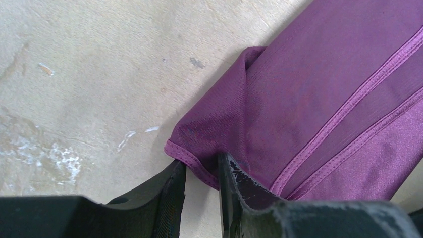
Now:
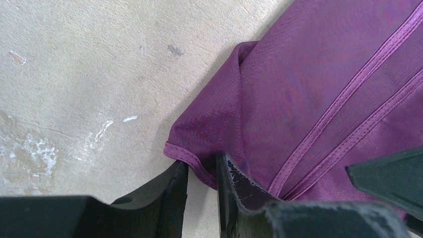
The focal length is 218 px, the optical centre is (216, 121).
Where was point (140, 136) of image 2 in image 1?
[161, 146]
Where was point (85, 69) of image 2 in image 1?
[110, 81]
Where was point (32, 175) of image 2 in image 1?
[57, 183]
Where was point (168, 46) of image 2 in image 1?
[191, 59]
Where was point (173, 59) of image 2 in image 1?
[195, 71]
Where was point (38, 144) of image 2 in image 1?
[63, 153]
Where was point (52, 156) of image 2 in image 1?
[76, 165]
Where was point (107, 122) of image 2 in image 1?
[129, 132]
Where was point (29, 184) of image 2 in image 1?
[53, 191]
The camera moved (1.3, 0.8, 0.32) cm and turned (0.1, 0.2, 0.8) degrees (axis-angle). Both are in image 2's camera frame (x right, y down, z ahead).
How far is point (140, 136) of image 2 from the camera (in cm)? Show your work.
Same point in image 1: (161, 146)
Lens distortion: small
Corrected for the turn = (161, 146) rotated by (-0.1, -0.2, -0.8) degrees = (161, 147)
Parallax in x = 161 - 140 = 21 px
Pixels from centre = 161 - 216 = -55 px
Depth = (focal length * move right - pixels from centre * move ahead) / parallax = (218 * 1.3 - (-55) * 0.32) / 21 = (283.4 - (-17.6)) / 21 = 301 / 21 = 14.3 cm
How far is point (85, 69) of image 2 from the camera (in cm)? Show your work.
Same point in image 1: (110, 81)
Lens distortion: small
Corrected for the turn = (110, 81) rotated by (-0.1, -0.2, -0.8) degrees = (109, 83)
Parallax in x = 109 - 85 = 24 px
Pixels from centre = 109 - 216 = -107 px
Depth = (focal length * move right - pixels from centre * move ahead) / parallax = (218 * 1.3 - (-107) * 0.32) / 24 = (283.4 - (-34.24)) / 24 = 317.64 / 24 = 13.2 cm
